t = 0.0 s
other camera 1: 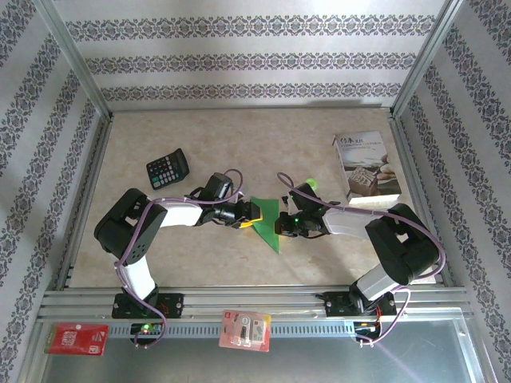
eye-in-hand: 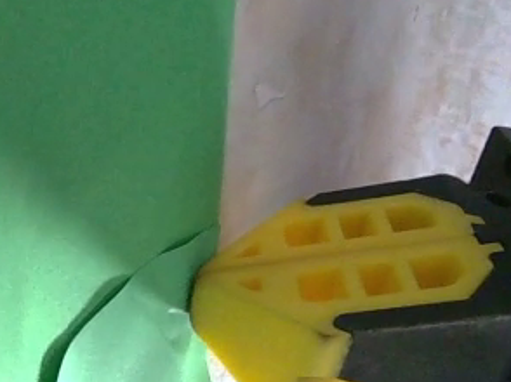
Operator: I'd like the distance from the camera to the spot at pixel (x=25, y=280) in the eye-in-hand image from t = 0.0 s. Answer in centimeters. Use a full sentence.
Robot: The distance from the camera to the spot at pixel (x=25, y=280) in the eye-in-hand image from t = 0.0 s is 10.5 cm.
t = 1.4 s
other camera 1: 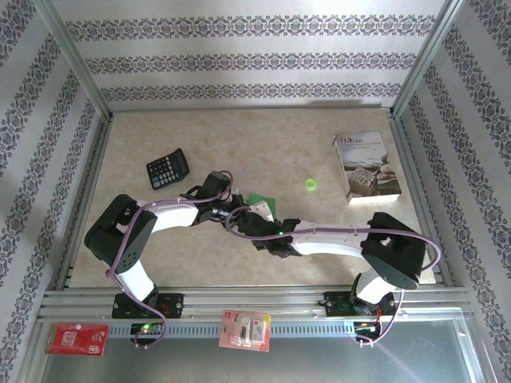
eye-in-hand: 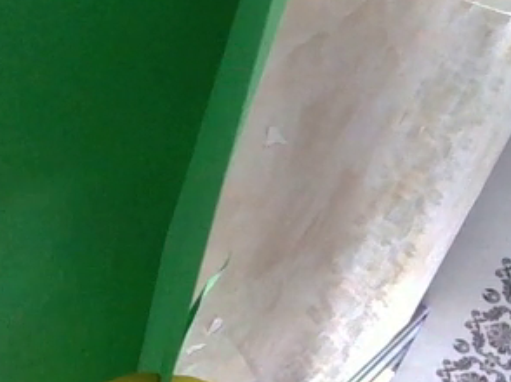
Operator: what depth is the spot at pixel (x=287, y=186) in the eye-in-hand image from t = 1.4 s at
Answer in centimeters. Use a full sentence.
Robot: From where the picture was taken, the spot at pixel (x=287, y=186) in the eye-in-hand image from t = 1.4 s is about 22.0 cm away.
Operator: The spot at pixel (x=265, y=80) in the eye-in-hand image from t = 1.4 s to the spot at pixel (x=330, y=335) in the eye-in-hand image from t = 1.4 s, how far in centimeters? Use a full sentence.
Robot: The direct distance between the spot at pixel (x=265, y=80) in the eye-in-hand image from t = 1.4 s and the spot at pixel (x=330, y=335) in the eye-in-hand image from t = 1.4 s works out to 24.7 cm.
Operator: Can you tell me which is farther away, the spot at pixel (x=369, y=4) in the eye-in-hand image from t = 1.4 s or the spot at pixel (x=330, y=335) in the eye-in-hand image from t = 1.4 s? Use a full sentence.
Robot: Between the spot at pixel (x=369, y=4) in the eye-in-hand image from t = 1.4 s and the spot at pixel (x=330, y=335) in the eye-in-hand image from t = 1.4 s, the more distant from the lens is the spot at pixel (x=330, y=335) in the eye-in-hand image from t = 1.4 s.
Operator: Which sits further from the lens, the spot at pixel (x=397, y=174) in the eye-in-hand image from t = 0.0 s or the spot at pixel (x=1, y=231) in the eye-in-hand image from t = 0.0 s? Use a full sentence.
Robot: Seen from the camera, of the spot at pixel (x=1, y=231) in the eye-in-hand image from t = 0.0 s and the spot at pixel (x=397, y=174) in the eye-in-hand image from t = 0.0 s the further one is the spot at pixel (x=397, y=174) in the eye-in-hand image from t = 0.0 s.
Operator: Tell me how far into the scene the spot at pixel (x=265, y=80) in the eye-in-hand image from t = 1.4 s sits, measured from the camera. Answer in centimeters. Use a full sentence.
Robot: The z-distance from the camera to the spot at pixel (x=265, y=80) in the eye-in-hand image from t = 1.4 s is 17.1 cm.
